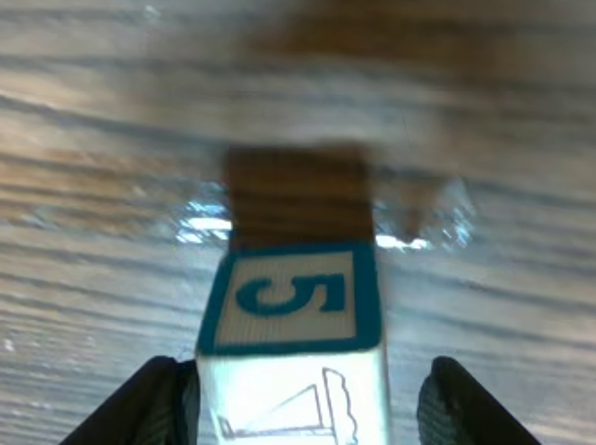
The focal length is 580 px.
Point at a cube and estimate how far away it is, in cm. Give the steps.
Position in the image: (292, 351)
Endpoints: (199, 370), (385, 359)
Apparent size = √((385 − 199)² + (370 − 359)²) = 186 px
True size ≈ 2.8 cm
Depth = focal length × true size ÷ apparent size = 580 × 2.8 ÷ 186 = 8.7 cm
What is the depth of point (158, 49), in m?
0.099
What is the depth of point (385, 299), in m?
0.119
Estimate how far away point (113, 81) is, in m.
0.102
